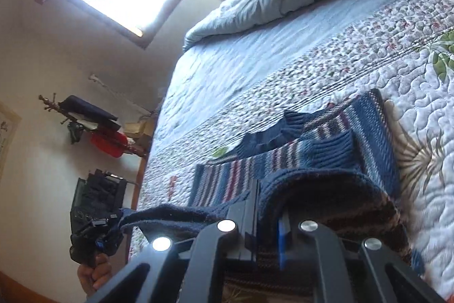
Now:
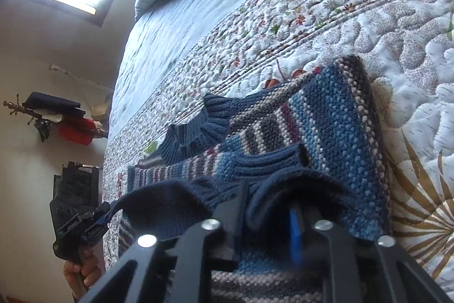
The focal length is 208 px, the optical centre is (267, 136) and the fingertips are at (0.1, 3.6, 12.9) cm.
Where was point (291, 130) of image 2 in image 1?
[345, 125]
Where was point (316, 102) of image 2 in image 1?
[358, 110]
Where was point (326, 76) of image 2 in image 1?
[363, 98]
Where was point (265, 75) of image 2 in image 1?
[326, 100]
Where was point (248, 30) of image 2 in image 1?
[312, 73]
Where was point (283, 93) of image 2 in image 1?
[340, 108]
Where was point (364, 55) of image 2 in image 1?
[381, 89]
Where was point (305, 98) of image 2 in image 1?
[353, 108]
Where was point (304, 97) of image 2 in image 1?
[352, 108]
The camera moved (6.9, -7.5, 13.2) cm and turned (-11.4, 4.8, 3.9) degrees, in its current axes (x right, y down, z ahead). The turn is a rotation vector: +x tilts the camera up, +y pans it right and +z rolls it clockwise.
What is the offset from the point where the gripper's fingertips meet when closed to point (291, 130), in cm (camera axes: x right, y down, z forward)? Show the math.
Same point in image 1: (345, 125)
Lens distortion: small
With the camera's turn undone = (345, 125) rotated by (11.4, -4.8, -3.9) degrees = (326, 79)
Parallax in y = 79 − 130 = -51 px
Pixels from centre = 79 − 136 = -57 px
Depth = (focal length × move down − pixels from centre × move ahead) ÷ parallax = (208 × (-7.5) − (-57) × 13.2) ÷ (-51) = (-1560 − (-752.4)) ÷ (-51) = -807.6 ÷ (-51) = 15.8 cm
Right of the camera = (x − centre x) × depth ÷ focal length = (291 − 267) × 15.8 ÷ 208 = 1.8 cm
Down from the camera = (y − centre y) × depth ÷ focal length = (130 − 136) × 15.8 ÷ 208 = -0.5 cm
From the fingertips = (right, down, depth) − fingertips = (1.8, -0.5, 15.8) − (0.1, 3.6, 12.9) = (1.7, -4.1, 2.9) cm
Between the fingers? no
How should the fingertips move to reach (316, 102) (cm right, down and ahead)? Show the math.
Same point in image 1: (358, 110)
Lens distortion: too large to triangulate
Estimated depth ≈ 13.7 cm
Right of the camera = (x − centre x) × depth ÷ focal length = (316 − 267) × 13.7 ÷ 208 = 3.2 cm
Down from the camera = (y − centre y) × depth ÷ focal length = (102 − 136) × 13.7 ÷ 208 = -2.2 cm
From the fingertips = (right, down, depth) − fingertips = (3.2, -2.2, 13.7) − (0.1, 3.6, 12.9) = (3.1, -5.8, 0.8) cm
Between the fingers? no
